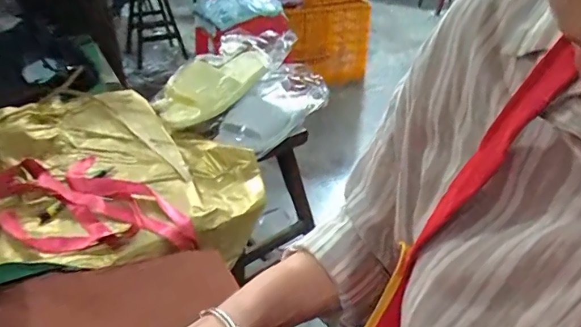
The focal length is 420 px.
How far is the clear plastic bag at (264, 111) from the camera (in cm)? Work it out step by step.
Endpoints: (228, 144), (309, 68)
Physical size ≈ 22.5 cm
Size in pixels = √((309 − 228)² + (144 − 68)²) = 111 px
Distance from the camera = focal length × physical size / size in pixels = 420 × 22.5 / 111 = 85.1 cm
